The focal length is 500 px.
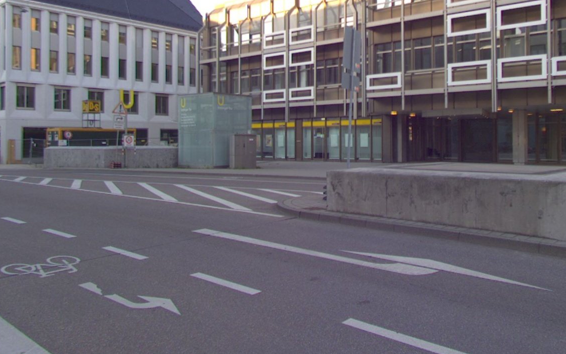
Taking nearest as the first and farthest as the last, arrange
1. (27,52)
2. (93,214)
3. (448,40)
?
(93,214), (448,40), (27,52)

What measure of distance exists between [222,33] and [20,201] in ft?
104

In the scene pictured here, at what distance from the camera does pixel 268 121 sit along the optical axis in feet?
125

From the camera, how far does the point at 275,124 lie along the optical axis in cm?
3832

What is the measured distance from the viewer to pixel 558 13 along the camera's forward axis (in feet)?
73.2

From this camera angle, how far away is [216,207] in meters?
10.4

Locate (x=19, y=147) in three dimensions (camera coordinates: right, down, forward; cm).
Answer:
(-2155, -243, 4226)

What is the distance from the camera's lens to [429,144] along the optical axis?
118 feet

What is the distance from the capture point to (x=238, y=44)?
38.8m

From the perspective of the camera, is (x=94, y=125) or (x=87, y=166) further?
(x=94, y=125)

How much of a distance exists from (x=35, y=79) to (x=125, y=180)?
28.7m

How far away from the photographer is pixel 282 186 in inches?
654

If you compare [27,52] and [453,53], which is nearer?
[453,53]

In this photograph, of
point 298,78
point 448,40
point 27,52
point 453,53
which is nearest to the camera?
point 448,40

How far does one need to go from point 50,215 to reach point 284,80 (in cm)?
3057

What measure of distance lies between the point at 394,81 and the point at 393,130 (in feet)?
13.7

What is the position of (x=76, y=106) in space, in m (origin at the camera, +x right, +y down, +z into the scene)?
(-18.34, -6.18, 45.33)

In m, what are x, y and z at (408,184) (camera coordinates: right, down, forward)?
(1.87, 0.11, 7.36)

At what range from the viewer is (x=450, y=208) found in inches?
271

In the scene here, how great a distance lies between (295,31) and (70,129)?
75.1ft

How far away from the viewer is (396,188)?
7.49 metres

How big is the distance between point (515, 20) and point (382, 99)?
27.1 feet
